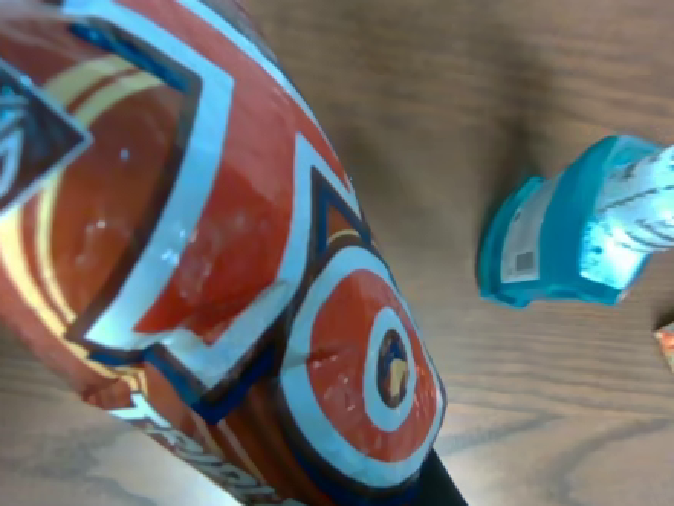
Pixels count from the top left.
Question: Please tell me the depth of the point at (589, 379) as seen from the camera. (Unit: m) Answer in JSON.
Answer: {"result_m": 0.311}

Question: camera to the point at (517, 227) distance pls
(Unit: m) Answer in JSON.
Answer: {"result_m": 0.258}

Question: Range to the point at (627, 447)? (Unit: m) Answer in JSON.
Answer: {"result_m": 0.307}

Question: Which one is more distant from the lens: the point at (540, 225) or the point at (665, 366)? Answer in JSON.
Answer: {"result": "point at (665, 366)"}

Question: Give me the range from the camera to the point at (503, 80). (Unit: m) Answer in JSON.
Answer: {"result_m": 0.325}

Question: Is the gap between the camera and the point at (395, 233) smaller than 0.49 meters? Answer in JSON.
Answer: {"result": true}

